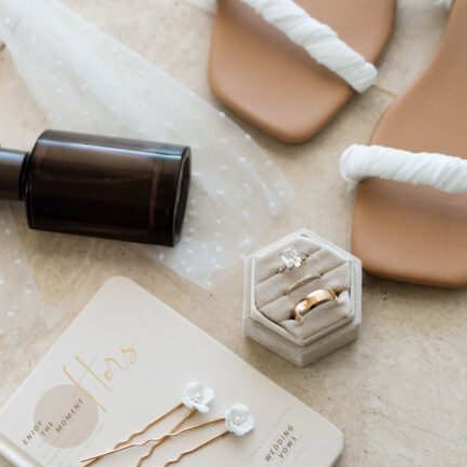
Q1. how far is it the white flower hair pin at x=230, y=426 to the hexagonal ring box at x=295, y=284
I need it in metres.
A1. 0.073 m

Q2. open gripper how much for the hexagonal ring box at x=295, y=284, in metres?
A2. 0.054 m

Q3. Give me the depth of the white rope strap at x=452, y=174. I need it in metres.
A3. 0.650 m

